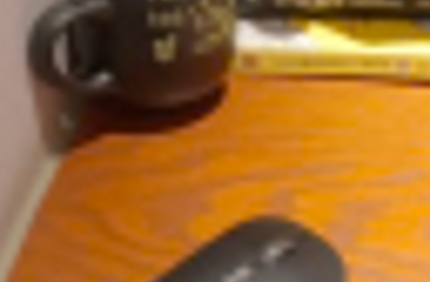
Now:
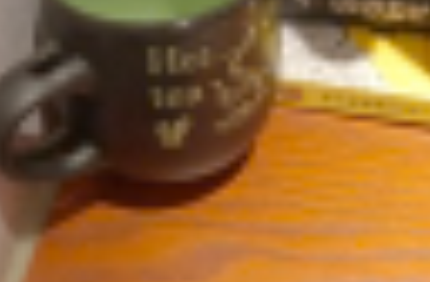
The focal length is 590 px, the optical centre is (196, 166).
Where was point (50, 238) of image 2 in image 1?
[72, 157]
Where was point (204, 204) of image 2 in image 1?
[186, 131]
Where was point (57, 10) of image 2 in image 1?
out of view
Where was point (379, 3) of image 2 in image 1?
out of view
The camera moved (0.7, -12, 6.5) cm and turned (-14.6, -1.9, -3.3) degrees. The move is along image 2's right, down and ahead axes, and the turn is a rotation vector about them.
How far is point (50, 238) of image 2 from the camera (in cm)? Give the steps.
Match in image 1: (72, 157)
Lens distortion: small
With the camera's turn undone = (72, 157) rotated by (14.6, 1.9, 3.3) degrees = (93, -4)
Shift in y = -4 - 238 = -242 px
Pixels from centre = -4 - 166 = -170 px
Depth = (focal length * move down - pixels from centre * move ahead) / shift = (590 * (-12) - (-170) * 6.5) / (-242) = (-7080 - (-1105)) / (-242) = -5975 / (-242) = 24.7 cm
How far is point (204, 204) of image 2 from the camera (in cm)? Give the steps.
Match in image 1: (186, 131)
Lens distortion: small
With the camera's turn undone = (186, 131) rotated by (14.6, 1.9, 3.3) degrees = (212, -26)
Shift in y = -26 - 204 = -230 px
Pixels from centre = -26 - 166 = -192 px
Depth = (focal length * move down - pixels from centre * move ahead) / shift = (590 * (-12) - (-192) * 6.5) / (-230) = (-7080 - (-1248)) / (-230) = -5832 / (-230) = 25.4 cm
